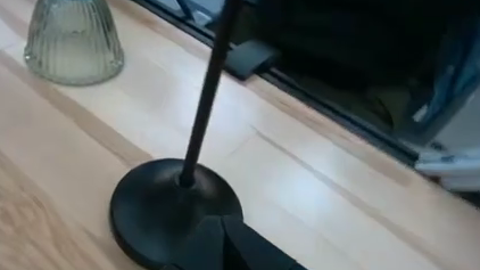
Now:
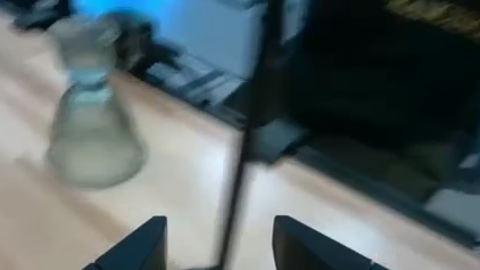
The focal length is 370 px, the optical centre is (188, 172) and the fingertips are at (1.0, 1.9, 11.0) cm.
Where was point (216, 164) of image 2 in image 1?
[193, 76]
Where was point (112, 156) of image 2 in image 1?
[91, 56]
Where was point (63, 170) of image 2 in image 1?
[40, 64]
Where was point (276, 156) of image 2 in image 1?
[249, 73]
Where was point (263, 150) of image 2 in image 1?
[236, 67]
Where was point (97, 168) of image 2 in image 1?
[75, 66]
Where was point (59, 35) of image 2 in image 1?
out of view
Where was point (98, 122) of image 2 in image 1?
[79, 20]
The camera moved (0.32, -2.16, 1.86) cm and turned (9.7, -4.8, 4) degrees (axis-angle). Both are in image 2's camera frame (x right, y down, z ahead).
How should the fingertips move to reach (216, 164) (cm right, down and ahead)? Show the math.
In image 1: (193, 76)
Lens distortion: small
Corrected for the turn = (193, 76) rotated by (-9.7, 4.8, -4) degrees = (219, 139)
Parallax in y = 139 - 164 = -25 px
Pixels from centre = 139 - 172 = -33 px
Depth = (focal length × move down - pixels from centre × move ahead) / parallax = (370 × (-2.16) - (-33) × 1.86) / (-25) = (-799.2 - (-61.38)) / (-25) = -737.82 / (-25) = 29.5 cm
Right of the camera = (x - centre x) × depth / focal length = (216 - 188) × 29.5 / 370 = 2.2 cm
Down from the camera = (y - centre y) × depth / focal length = (164 - 172) × 29.5 / 370 = -0.6 cm
Offset = (right, down, depth) - fingertips = (2.2, -0.6, 29.5) - (1.0, 1.9, 11.0) = (1.2, -2.5, 18.5) cm
Between the fingers? no
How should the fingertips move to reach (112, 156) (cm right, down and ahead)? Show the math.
In image 1: (91, 56)
Lens distortion: small
Corrected for the turn = (91, 56) rotated by (-9.7, 4.8, -4) degrees = (121, 129)
Parallax in y = 129 - 156 = -27 px
Pixels from centre = 129 - 172 = -43 px
Depth = (focal length × move down - pixels from centre × move ahead) / parallax = (370 × (-2.16) - (-43) × 1.86) / (-27) = (-799.2 - (-79.98)) / (-27) = -719.22 / (-27) = 26.6 cm
Right of the camera = (x - centre x) × depth / focal length = (112 - 188) × 26.6 / 370 = -5.5 cm
Down from the camera = (y - centre y) × depth / focal length = (156 - 172) × 26.6 / 370 = -1.2 cm
Offset = (right, down, depth) - fingertips = (-5.5, -1.2, 26.6) - (1.0, 1.9, 11.0) = (-6.5, -3.1, 15.6) cm
Between the fingers? no
